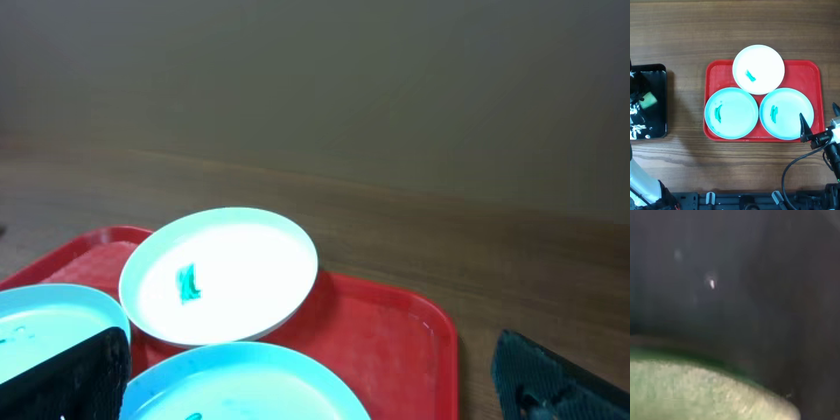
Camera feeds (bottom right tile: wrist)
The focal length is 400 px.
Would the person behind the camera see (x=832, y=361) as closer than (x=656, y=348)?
No

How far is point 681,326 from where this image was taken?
0.094 metres

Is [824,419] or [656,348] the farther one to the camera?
[824,419]

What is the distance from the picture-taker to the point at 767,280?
0.101m

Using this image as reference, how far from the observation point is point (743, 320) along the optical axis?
10.0cm

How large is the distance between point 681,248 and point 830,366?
0.051 m

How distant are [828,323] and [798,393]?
20 millimetres

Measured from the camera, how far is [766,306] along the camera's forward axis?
0.334ft

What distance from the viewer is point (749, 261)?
98 mm

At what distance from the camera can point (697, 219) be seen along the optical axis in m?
0.091

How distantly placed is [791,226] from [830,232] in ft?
0.033

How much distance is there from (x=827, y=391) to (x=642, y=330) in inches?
2.11

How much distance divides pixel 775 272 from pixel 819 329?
0.064ft

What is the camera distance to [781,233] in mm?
100

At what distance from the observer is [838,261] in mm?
106

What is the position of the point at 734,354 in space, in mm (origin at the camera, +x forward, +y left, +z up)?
(101, 1, -10)

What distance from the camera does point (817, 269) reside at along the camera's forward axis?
0.105m

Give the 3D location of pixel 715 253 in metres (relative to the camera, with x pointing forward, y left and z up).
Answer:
(0.094, 0.005, 0.014)

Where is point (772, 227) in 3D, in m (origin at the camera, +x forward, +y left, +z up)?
(0.098, -0.008, 0.020)
